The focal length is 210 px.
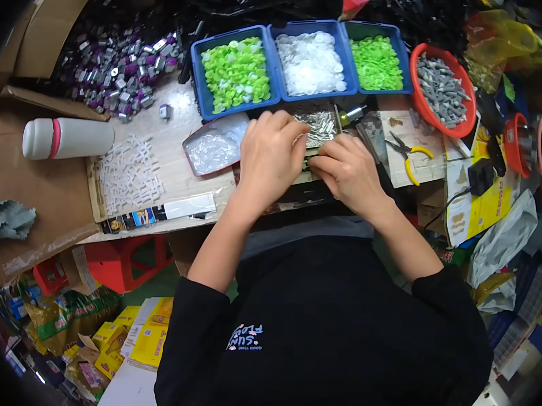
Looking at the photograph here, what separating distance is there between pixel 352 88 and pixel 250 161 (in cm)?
20.1

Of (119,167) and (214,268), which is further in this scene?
(119,167)

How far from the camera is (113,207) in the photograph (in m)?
0.358

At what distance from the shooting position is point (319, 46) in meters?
0.259

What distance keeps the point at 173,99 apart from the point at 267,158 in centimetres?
24.2

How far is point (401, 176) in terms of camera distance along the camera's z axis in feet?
1.113

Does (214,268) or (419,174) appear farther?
(419,174)

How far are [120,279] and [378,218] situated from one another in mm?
942

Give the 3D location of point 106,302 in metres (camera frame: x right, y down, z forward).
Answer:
(-1.279, 0.771, 1.081)

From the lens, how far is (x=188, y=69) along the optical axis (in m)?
0.278

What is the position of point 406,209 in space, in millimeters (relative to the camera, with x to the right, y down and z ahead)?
(784, 41, 1020)

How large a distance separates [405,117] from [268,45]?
285 mm

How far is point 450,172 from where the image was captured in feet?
1.068

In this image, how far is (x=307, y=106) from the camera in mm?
306

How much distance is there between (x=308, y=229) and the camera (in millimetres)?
438

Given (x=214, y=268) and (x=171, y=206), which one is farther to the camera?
(x=171, y=206)

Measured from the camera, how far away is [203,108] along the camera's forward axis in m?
0.282

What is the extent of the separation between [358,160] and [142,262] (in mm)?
925

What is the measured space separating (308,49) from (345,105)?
11.8 centimetres

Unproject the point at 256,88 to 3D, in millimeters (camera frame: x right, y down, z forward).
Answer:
(-24, -178, 287)

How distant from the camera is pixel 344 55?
25.3 cm
